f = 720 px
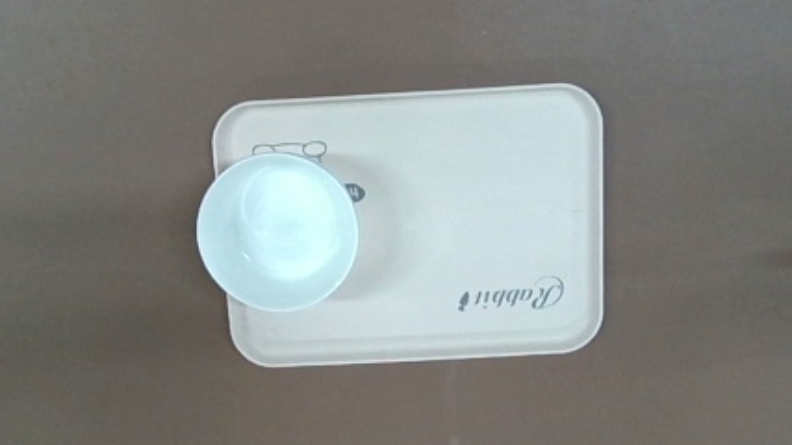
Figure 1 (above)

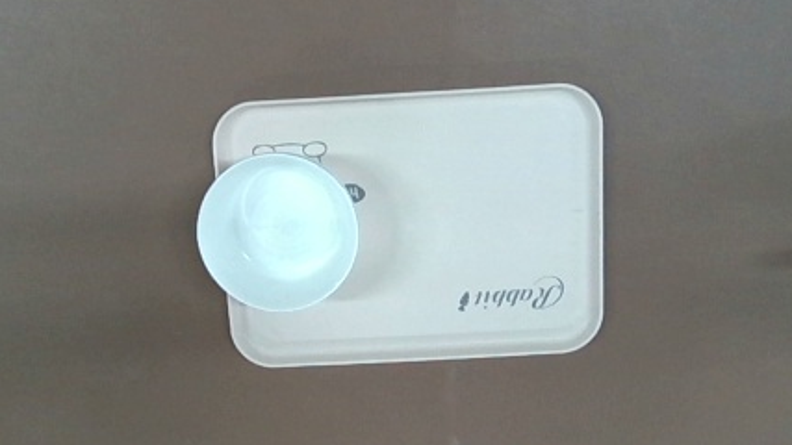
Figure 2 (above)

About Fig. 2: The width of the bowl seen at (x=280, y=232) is 11.9 cm.
